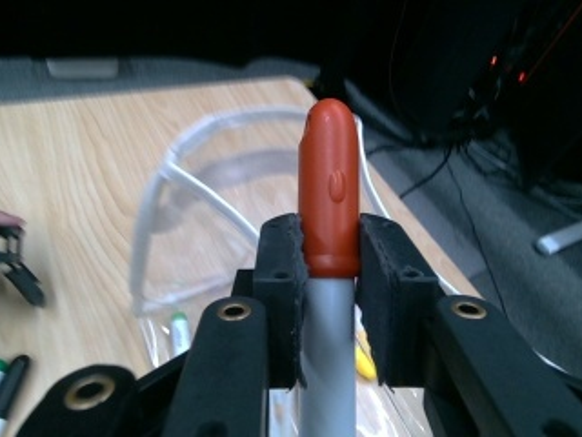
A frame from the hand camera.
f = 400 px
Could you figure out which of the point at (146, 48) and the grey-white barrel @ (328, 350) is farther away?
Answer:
The point at (146, 48).
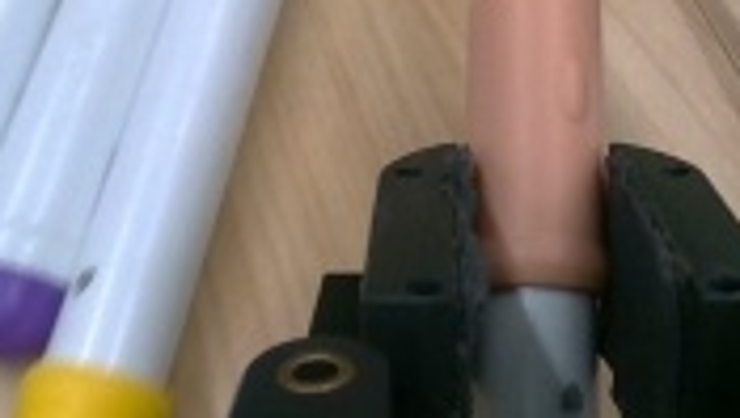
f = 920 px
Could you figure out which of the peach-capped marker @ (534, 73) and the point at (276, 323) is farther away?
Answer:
The point at (276, 323).
